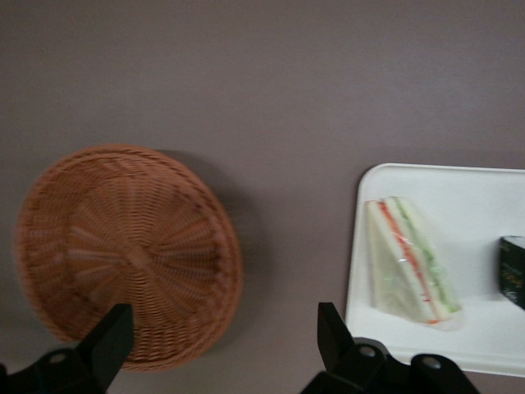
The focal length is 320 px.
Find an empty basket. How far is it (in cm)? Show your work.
Position in the image: (126, 251)
Opposite edges: (22, 207), (238, 303)
Apparent size = sqrt((238 - 22)**2 + (303 - 207)**2) = 236 px
Actual size ~ 29.2 cm
Depth = focal length * actual size / apparent size = 320 * 29.2 / 236 = 39.6 cm
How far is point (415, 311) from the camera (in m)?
0.414
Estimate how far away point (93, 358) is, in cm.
11.0
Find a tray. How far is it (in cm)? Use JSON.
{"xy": [373, 312], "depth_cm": 41.9}
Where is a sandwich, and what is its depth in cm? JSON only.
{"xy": [408, 261], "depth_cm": 40.1}
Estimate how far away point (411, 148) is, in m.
0.381
